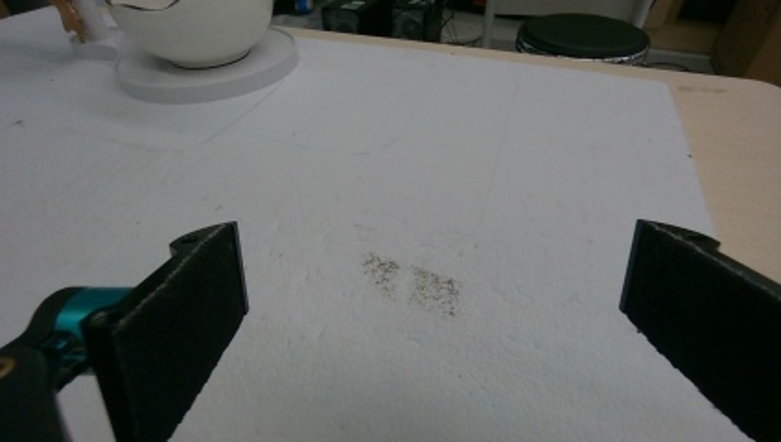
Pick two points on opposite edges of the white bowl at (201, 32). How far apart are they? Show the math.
Actual size ~ 10.9 cm
Edge pixels: (126, 34), (262, 34)
Apparent size = 262 - 126 = 136 px
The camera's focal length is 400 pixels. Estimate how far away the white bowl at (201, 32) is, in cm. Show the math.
Depth = focal length * actual size / apparent size = 400 * 10.9 / 136 = 32.1 cm
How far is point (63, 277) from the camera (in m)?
0.198
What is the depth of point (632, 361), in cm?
16.0
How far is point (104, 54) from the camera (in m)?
0.407
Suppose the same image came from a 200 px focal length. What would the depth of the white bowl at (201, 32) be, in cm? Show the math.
Depth = focal length * actual size / apparent size = 200 * 10.9 / 136 = 16.0 cm
